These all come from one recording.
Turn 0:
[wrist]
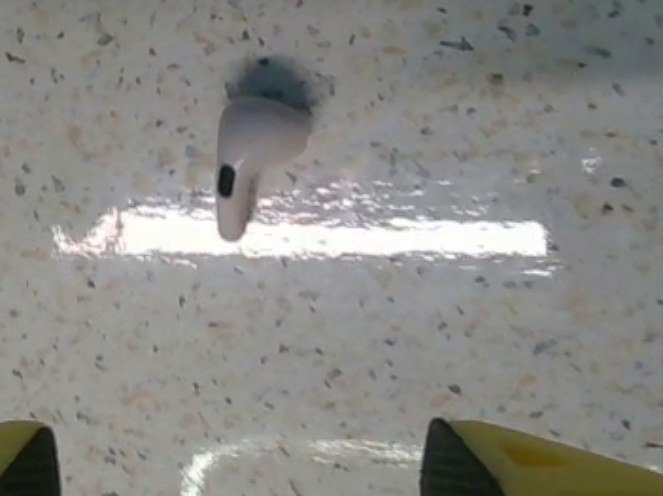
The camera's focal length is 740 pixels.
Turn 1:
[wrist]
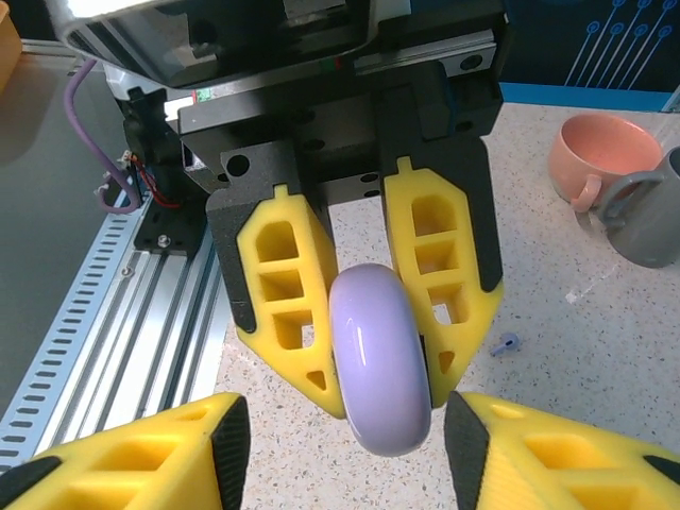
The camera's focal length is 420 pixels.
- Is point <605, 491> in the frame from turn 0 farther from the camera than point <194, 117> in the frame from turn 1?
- No.
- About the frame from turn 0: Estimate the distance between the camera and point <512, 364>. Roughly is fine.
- 161 millimetres.
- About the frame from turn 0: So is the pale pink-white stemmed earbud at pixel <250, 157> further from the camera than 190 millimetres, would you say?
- No.
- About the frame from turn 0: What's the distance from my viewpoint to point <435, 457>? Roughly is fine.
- 93 millimetres.
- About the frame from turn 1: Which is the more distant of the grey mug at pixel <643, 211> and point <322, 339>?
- The grey mug at pixel <643, 211>.
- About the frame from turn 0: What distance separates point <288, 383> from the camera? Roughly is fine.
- 173 millimetres.
